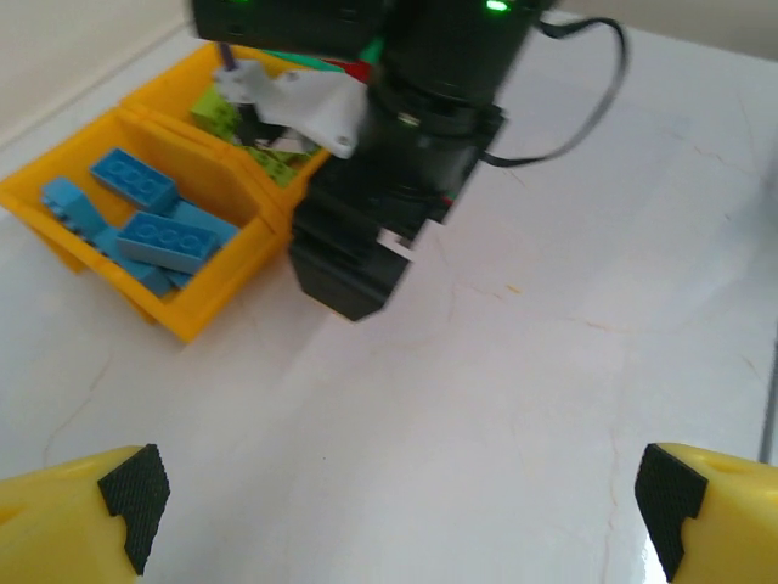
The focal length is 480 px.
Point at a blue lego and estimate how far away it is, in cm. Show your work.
Pixel: (144, 187)
Endpoints: (100, 161), (173, 204)
Size in the image = √((173 - 100)² + (204 - 161)²) = 85 px
Physical size ≈ 7.2 cm
Depth = focal length · physical size / size in the image = 480 · 7.2 / 85 = 40.7 cm
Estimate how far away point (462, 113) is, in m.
0.201
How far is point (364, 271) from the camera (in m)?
0.242
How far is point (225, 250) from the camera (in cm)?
34.9
